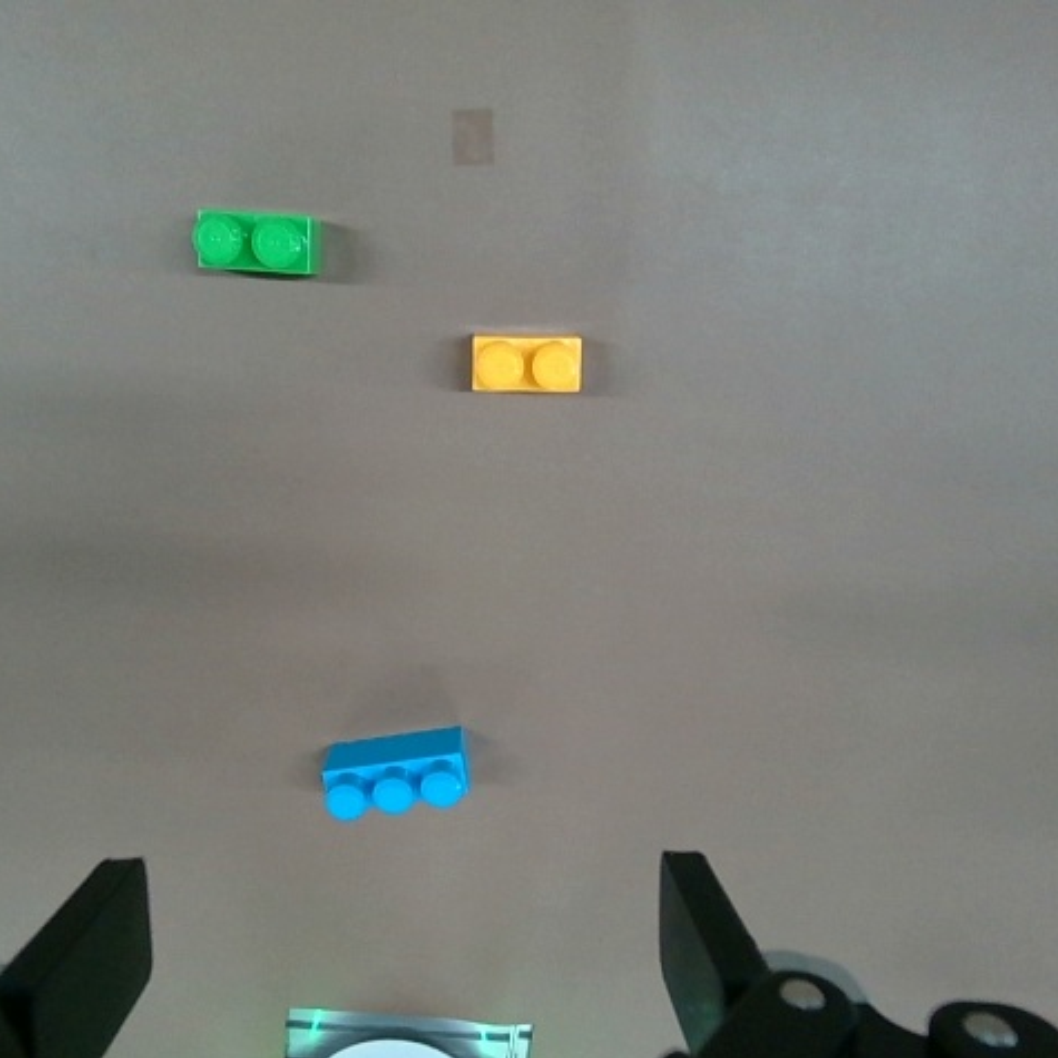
Operator: Of the green two-stud brick located at (266, 243) and the blue brick located at (395, 769), which is physically wider?
Robot: blue brick
Operator: Is the green two-stud brick located at (266, 243) positioned on the right or on the left of the yellow block located at (508, 366), as seen in the image?
Robot: left
Operator: with the blue brick located at (395, 769) as reference, is the yellow block located at (508, 366) up or down in the image
Robot: up
Operator: camera frame: the location of the blue brick located at (395, 769) relative to the green two-stud brick located at (266, 243), as left/right, up/down, forward/back distances? I need it in m.
Robot: right 0.061, then down 0.312, then forward 0.115
